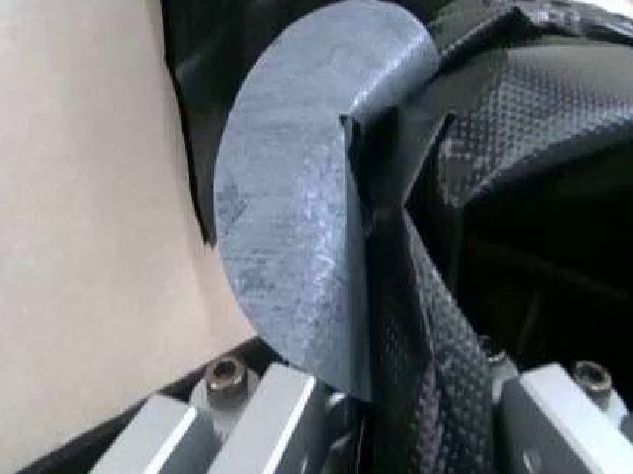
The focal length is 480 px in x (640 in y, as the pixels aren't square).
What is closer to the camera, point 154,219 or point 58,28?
point 58,28

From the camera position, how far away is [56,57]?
331 millimetres

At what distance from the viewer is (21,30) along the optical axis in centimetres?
31.5

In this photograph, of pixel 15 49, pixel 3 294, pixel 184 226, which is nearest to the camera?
pixel 15 49

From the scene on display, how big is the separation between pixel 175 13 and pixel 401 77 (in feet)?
0.730

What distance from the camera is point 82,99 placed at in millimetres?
349

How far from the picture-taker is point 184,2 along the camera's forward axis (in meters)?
0.298

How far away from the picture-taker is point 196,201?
1.178 ft

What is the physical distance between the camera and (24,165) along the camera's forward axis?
0.345 metres

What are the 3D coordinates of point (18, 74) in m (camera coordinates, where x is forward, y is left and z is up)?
(0.323, 0.198, 0.081)

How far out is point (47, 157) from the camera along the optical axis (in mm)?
351

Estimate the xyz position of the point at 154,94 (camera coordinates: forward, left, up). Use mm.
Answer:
(376, 125, 83)

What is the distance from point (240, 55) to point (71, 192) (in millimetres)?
151

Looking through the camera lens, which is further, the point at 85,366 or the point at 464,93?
the point at 85,366

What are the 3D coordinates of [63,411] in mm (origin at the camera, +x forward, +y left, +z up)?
(437, 228, -119)

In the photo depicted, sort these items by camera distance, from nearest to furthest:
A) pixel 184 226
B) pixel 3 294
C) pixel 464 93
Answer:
pixel 464 93 → pixel 3 294 → pixel 184 226

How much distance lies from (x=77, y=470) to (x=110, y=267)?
6.54 inches

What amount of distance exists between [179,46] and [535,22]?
235 mm

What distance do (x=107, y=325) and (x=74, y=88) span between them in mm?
161

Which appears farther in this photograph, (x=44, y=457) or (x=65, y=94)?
(x=44, y=457)

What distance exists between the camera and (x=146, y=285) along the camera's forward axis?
433 mm

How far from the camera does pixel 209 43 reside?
1.079 ft

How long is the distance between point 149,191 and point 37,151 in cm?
8.3
